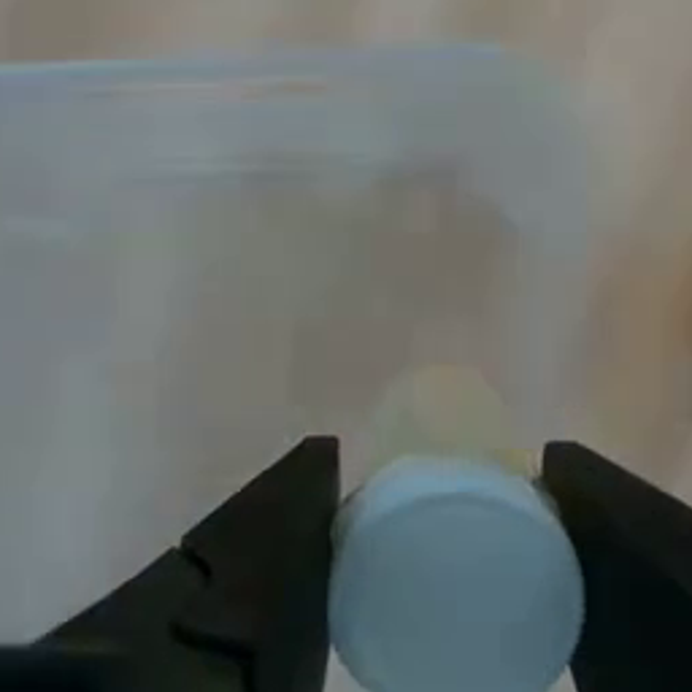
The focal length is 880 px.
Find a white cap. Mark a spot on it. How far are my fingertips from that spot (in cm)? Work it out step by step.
Where the fingertips would meet: at (458, 490), depth ≈ 11.0 cm
White cap: at (458, 596), depth ≈ 8.4 cm
Forward = object depth − fingertip depth = 8.4 − 11.0 = -2.6 cm
Right of the fingertips ≈ -0.2 cm
Down from the fingertips ≈ 0.6 cm
Total distance = √(forward² + right² + down²) = √((-2.6)² + (-0.2)² + 0.6²) = 2.7 cm
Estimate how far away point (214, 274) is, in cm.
23.0
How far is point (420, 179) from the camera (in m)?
0.223
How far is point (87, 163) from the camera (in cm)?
23.1
